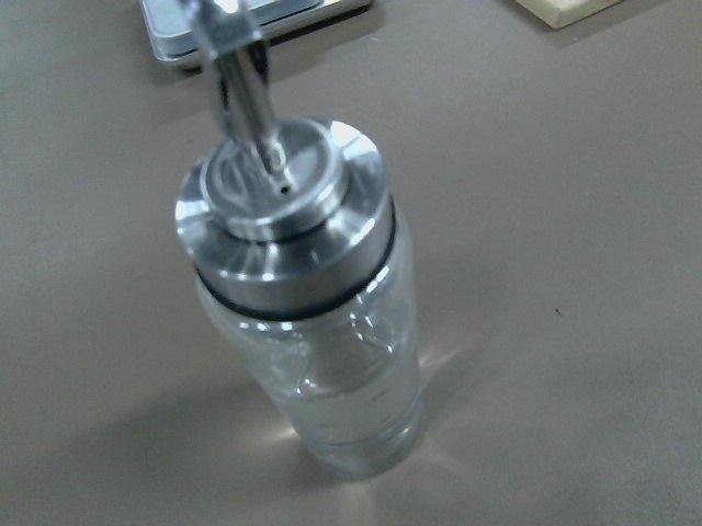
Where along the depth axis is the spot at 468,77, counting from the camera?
Approx. 0.376 meters.

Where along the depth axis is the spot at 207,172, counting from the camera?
Approx. 0.116 meters.

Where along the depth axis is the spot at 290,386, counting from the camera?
Approx. 0.148 meters.

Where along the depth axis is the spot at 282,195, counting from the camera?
Approx. 0.110 meters.

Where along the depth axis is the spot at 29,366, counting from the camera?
Approx. 0.295 meters.

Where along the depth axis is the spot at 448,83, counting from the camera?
Approx. 0.376 meters.

